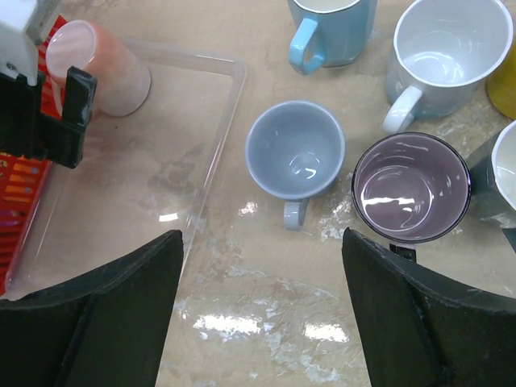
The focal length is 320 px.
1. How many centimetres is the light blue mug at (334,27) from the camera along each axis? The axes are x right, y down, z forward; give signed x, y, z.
(6.2, -15.1, 27.8)
